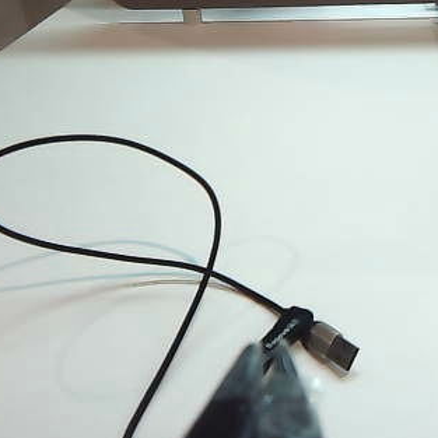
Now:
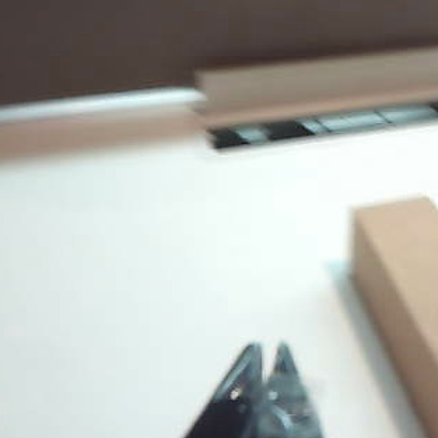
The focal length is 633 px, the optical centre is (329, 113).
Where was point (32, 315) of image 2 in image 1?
[286, 152]
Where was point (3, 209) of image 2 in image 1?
[265, 78]
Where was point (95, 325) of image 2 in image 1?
[341, 167]
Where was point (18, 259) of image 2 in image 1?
[276, 113]
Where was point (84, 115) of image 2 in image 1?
[336, 22]
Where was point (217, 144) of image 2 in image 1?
out of view
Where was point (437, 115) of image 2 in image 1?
out of view
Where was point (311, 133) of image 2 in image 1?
out of view
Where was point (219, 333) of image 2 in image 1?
out of view
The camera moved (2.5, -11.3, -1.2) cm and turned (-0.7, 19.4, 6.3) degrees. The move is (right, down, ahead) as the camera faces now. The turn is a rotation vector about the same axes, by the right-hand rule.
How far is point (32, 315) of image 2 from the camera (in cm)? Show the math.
In image 1: (286, 152)
Lens distortion: small
With the camera's turn undone = (286, 152) rotated by (0.7, -19.4, -6.3) degrees = (62, 165)
Shift in y = 165 - 315 = -150 px
Pixels from centre = 165 - 113 = 52 px
Depth = (focal length · move down - pixels from centre · move ahead) / shift = (633 · (-11.3) - 52 · (-1.2)) / (-150) = (-7152.9 - (-62.4)) / (-150) = -7090.5 / (-150) = 47.3 cm
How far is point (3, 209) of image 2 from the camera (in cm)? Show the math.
In image 1: (265, 78)
Lens distortion: small
With the camera's turn undone = (265, 78) rotated by (0.7, -19.4, -6.3) degrees = (27, 87)
Shift in y = 87 - 209 = -122 px
Pixels from centre = 87 - 113 = -26 px
Depth = (focal length · move down - pixels from centre · move ahead) / shift = (633 · (-11.3) - (-26) · (-1.2)) / (-122) = (-7152.9 - 31.2) / (-122) = -7184.1 / (-122) = 58.9 cm
